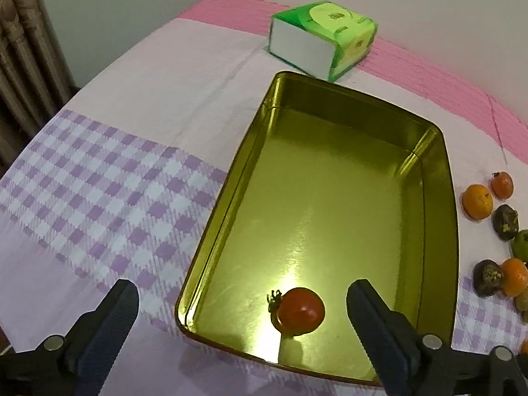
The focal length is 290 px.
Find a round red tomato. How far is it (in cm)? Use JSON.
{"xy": [297, 310], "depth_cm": 16.8}
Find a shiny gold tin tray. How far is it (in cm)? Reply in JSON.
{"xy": [336, 191], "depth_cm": 24.2}
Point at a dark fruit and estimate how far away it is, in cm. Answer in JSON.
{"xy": [483, 275], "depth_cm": 19.2}
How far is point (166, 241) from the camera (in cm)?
21.2
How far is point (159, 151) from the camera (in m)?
0.254
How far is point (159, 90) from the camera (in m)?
0.300
